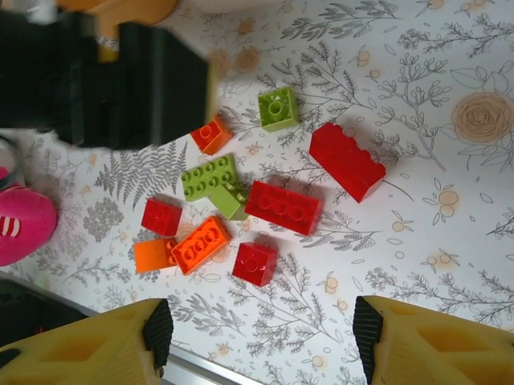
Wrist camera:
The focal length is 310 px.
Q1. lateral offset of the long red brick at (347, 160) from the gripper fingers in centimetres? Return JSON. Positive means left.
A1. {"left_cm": -6.9}

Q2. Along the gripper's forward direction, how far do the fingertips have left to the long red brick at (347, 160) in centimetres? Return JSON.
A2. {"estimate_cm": 16.2}

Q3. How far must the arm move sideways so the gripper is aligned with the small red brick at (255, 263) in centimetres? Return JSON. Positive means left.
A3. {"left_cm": 0.3}

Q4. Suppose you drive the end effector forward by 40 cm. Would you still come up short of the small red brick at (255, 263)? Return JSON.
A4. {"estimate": false}

